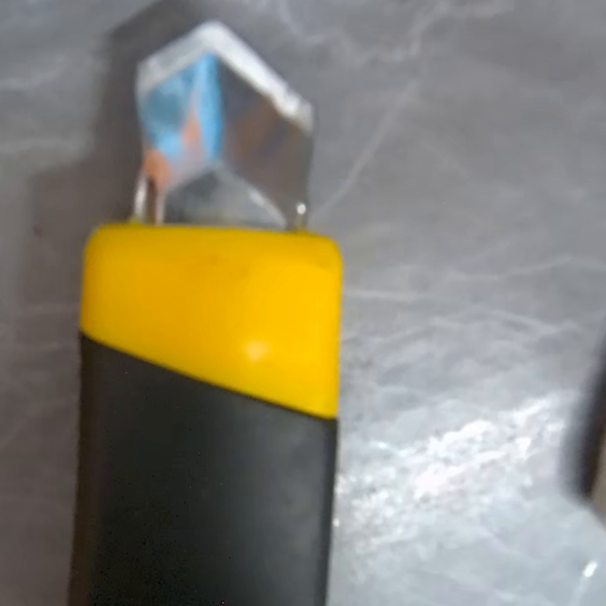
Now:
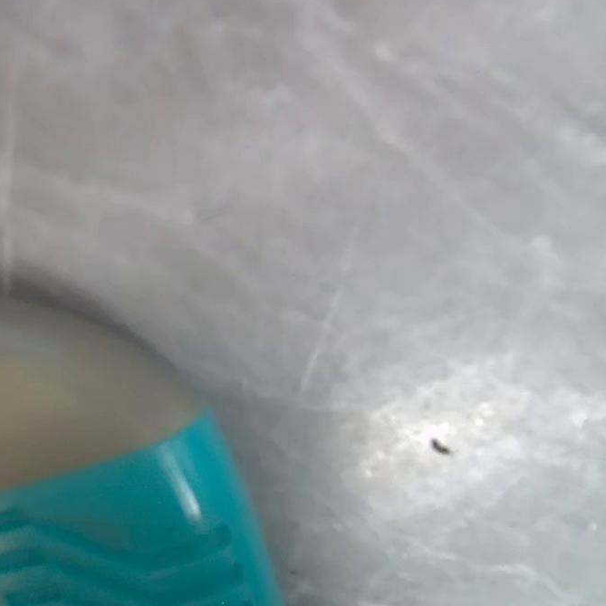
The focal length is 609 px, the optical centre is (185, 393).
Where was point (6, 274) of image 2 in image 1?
out of view
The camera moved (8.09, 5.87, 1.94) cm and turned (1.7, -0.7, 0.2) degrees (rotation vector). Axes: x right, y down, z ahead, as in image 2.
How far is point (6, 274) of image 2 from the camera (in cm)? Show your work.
Match in image 1: out of view, so can't triangulate
Depth ≈ 7.5 cm
